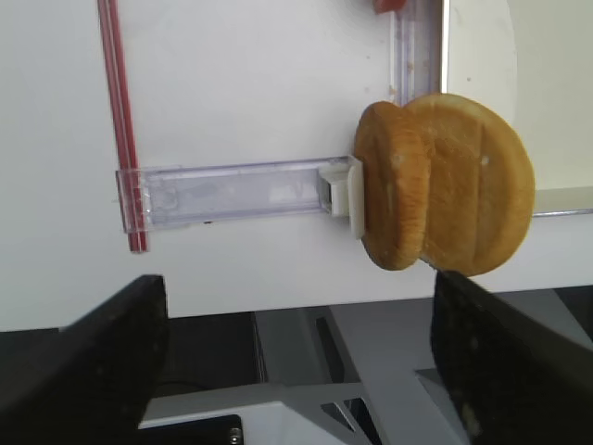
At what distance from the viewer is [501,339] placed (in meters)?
0.084

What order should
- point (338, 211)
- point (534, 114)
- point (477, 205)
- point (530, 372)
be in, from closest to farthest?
point (530, 372) < point (477, 205) < point (338, 211) < point (534, 114)

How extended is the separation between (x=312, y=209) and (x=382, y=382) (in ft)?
1.067

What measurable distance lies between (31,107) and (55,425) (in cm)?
24.5

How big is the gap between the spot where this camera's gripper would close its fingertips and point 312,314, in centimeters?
62.7

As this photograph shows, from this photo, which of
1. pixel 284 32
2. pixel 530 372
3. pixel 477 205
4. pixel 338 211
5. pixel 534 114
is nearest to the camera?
pixel 530 372

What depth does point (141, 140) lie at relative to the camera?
272 mm

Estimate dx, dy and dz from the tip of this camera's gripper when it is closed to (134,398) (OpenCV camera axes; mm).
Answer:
(-36, 14, -23)

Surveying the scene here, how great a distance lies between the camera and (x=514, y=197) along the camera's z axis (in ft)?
0.667

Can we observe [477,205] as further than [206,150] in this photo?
No

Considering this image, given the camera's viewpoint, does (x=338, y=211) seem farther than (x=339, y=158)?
No

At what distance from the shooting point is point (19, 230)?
0.916ft

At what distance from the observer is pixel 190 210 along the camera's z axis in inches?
11.19

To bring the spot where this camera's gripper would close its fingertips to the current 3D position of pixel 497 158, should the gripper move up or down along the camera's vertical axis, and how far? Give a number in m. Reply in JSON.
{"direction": "up", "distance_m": 0.047}

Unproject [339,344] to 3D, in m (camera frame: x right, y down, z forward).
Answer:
(0.056, 0.190, 0.603)

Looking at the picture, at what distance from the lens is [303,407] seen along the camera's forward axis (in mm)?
316

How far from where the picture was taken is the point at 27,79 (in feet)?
0.853

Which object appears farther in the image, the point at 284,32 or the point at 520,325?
the point at 284,32

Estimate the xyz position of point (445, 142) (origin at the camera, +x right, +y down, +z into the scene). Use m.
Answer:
(0.074, -0.030, 0.229)

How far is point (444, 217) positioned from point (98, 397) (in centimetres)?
19.1

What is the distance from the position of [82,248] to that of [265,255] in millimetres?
114

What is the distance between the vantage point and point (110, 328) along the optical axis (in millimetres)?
88

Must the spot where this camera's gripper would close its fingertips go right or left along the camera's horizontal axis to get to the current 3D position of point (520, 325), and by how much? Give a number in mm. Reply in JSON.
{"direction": "right", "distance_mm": 42}

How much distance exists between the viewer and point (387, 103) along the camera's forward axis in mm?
223

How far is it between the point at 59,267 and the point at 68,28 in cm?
14.3

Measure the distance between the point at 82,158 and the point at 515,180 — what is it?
0.236 metres

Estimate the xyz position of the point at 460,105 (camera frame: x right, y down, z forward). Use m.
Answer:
(0.078, -0.046, 0.219)
